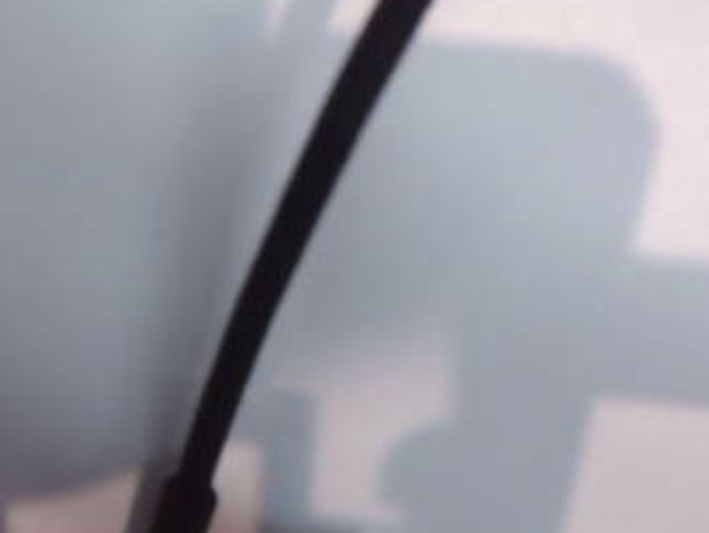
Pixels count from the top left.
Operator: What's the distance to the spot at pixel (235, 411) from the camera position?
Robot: roughly 97 mm
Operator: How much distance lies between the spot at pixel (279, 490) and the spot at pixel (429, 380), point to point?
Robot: roughly 21 mm
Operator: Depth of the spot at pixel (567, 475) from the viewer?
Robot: roughly 105 mm
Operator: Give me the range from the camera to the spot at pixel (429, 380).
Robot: roughly 99 mm
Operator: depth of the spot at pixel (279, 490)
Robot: roughly 106 mm
